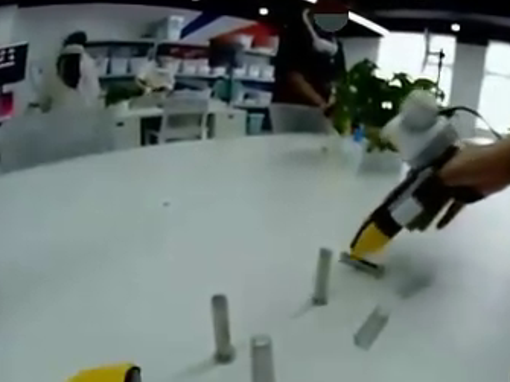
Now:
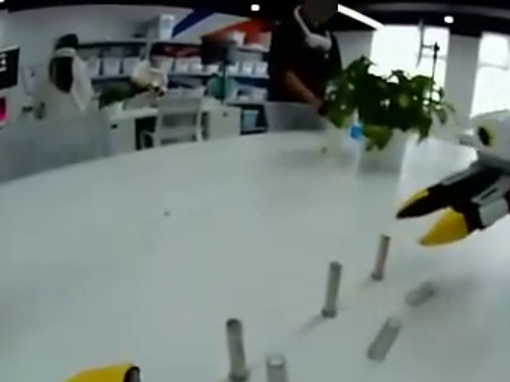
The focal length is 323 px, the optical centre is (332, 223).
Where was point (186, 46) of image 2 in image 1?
[194, 48]
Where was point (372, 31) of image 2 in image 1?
[378, 37]
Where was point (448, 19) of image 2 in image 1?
[455, 26]
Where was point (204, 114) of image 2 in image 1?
[210, 116]
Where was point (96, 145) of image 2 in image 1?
[101, 140]
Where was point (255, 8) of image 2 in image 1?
[263, 12]
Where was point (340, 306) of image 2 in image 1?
[330, 294]
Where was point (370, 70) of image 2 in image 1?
[373, 73]
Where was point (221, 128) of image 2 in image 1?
[226, 129]
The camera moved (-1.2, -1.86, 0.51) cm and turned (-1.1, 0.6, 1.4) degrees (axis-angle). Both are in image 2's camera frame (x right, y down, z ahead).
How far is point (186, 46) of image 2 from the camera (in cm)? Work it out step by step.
In image 1: (194, 48)
Lens distortion: too large to triangulate
Estimated depth ≈ 404.0 cm
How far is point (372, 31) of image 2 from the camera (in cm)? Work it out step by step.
In image 1: (378, 37)
Lens distortion: too large to triangulate
Estimated depth ≈ 499.2 cm
